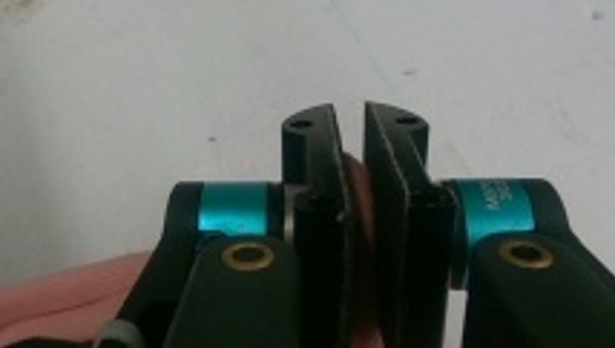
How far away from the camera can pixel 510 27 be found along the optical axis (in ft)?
0.925

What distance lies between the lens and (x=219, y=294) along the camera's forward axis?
0.069 metres

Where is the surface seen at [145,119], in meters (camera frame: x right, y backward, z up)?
(-0.062, -0.236, 0.021)

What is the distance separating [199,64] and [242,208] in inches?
6.71

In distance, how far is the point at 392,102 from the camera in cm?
25.1

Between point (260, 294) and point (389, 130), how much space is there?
46mm

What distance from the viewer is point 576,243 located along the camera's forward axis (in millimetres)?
86

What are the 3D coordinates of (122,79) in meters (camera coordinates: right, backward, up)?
(-0.074, -0.245, 0.038)

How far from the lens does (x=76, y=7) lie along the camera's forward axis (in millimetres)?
263

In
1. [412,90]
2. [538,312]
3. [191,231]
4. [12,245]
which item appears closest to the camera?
[538,312]

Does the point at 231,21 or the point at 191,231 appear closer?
the point at 191,231

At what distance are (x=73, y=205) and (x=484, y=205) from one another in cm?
16.4

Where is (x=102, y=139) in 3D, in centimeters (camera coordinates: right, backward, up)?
(-7.7, -22.9, 1.3)

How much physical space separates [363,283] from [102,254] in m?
0.130

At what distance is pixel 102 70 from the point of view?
24.6cm

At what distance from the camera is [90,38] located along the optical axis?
0.834 feet

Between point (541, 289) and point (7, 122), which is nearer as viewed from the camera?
point (541, 289)

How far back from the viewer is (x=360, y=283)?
0.100 m

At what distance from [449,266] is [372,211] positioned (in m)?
0.019

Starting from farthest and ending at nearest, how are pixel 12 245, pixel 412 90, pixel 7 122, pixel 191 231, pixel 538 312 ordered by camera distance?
pixel 412 90 > pixel 7 122 > pixel 12 245 > pixel 191 231 > pixel 538 312

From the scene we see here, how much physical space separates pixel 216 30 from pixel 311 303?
19.7 centimetres

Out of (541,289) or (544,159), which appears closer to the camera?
(541,289)

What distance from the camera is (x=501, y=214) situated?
8.8 centimetres
